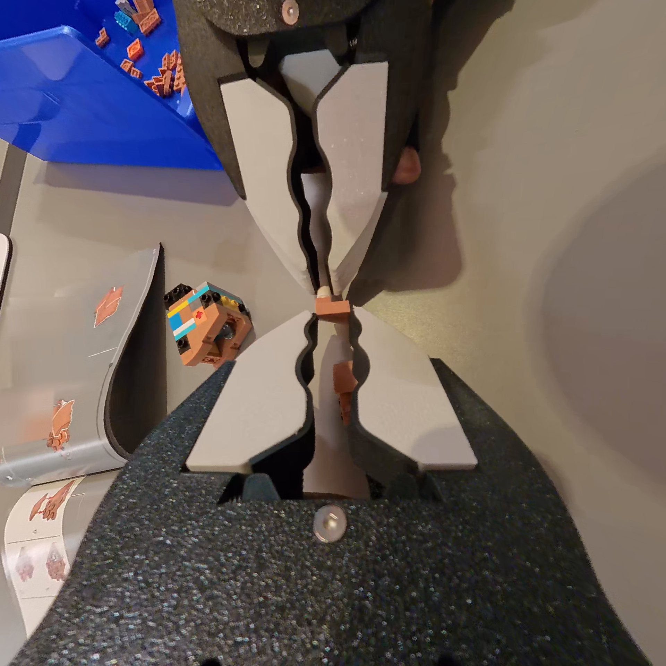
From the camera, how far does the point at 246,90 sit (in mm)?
107

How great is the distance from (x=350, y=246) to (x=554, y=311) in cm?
10.3

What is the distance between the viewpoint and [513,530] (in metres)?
0.05

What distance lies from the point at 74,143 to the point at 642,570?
17.85 inches

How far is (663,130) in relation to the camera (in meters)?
0.13

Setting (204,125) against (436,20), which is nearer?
(204,125)

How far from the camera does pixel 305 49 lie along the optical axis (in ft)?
0.36

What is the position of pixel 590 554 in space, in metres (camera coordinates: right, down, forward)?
(0.105, 0.091, 0.114)

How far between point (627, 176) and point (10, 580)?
0.44m

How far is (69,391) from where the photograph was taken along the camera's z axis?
17.8 centimetres

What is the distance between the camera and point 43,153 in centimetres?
29.1

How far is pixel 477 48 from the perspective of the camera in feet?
0.57

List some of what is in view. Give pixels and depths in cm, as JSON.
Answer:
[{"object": "peg", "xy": [323, 291], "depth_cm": 14.9}, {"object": "blue bin", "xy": [90, 108], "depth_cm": 18.3}, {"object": "open instruction booklet", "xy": [119, 342], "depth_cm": 18.3}, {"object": "grey table", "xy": [540, 252], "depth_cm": 14.1}]

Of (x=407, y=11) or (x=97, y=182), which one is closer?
(x=407, y=11)

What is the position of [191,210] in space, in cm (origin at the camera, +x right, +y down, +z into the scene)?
(-11.5, -10.0, 22.8)

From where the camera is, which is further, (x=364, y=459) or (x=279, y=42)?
(x=279, y=42)

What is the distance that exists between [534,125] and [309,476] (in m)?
0.23

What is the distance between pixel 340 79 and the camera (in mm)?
101
